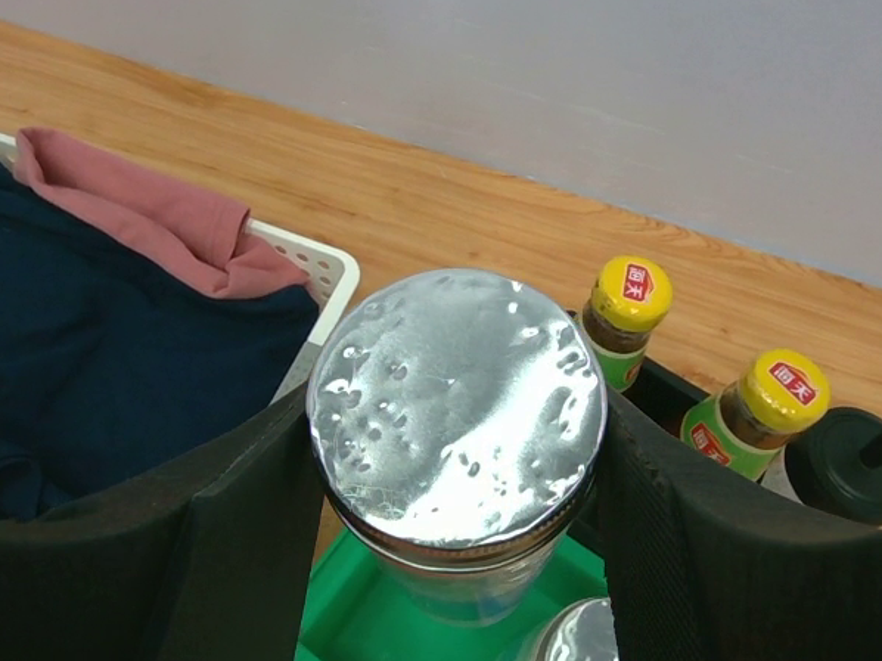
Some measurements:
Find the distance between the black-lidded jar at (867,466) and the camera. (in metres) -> approx. 0.323 m
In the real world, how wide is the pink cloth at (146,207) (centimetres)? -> approx. 5.3 cm
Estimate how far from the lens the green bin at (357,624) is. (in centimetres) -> approx. 35.2 cm
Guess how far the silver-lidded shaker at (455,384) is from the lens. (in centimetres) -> approx. 11.8 cm
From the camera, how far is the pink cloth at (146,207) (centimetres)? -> approx. 38.9 cm
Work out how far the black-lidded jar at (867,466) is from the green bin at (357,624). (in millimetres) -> approx. 285 mm
